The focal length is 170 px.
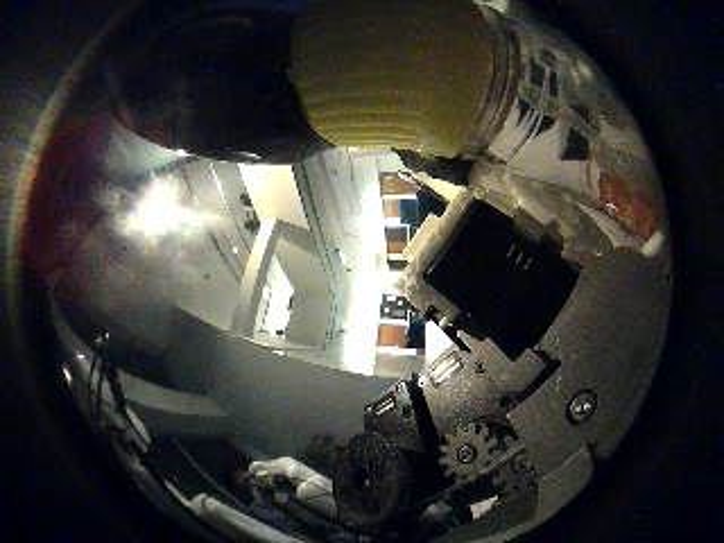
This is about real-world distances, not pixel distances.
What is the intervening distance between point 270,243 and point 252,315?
1611 mm

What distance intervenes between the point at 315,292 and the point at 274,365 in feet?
8.645

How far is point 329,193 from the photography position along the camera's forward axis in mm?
4340

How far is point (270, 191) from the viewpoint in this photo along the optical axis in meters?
3.383

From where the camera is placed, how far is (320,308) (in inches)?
179.87

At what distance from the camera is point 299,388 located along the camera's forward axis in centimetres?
201.7

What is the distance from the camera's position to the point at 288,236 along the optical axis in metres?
3.945

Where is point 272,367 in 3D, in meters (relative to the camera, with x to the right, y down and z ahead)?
(-1.325, 1.528, 2.229)

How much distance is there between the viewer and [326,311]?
4498mm

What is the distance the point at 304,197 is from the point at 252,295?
90.47 inches

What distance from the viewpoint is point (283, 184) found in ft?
10.610

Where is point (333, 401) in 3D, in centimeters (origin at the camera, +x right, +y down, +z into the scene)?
(-32.9, 172.9, 185.8)

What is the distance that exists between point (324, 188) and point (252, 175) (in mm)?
1805

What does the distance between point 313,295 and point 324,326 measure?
0.989 m

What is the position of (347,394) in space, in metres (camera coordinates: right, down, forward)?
(-0.152, 1.620, 1.882)

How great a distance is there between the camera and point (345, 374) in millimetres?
2036

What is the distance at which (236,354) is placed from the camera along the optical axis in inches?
94.82
